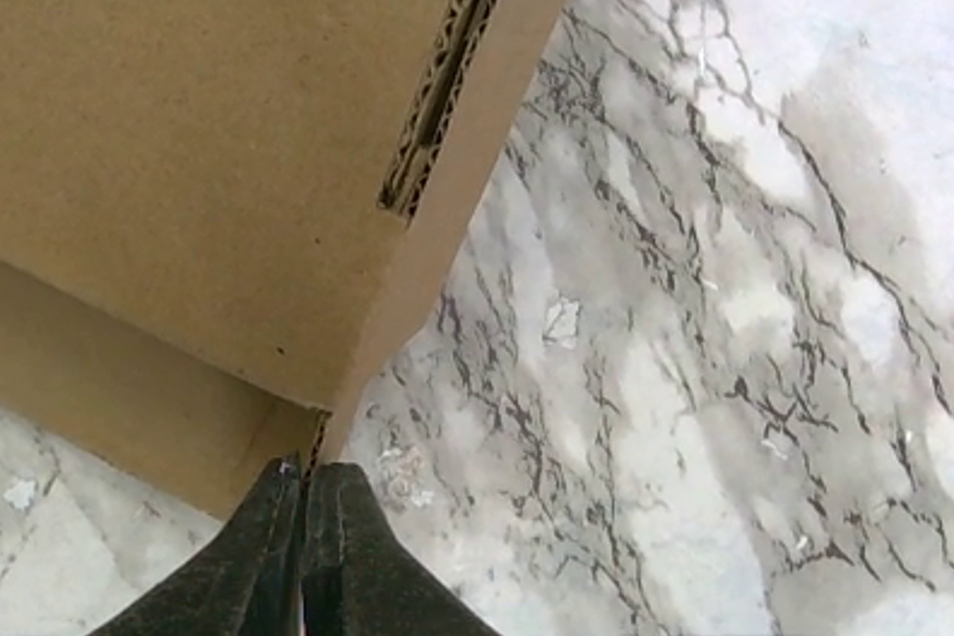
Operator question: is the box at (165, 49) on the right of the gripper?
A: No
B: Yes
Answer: A: No
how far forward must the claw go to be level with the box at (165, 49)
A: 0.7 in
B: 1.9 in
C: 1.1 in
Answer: C: 1.1 in
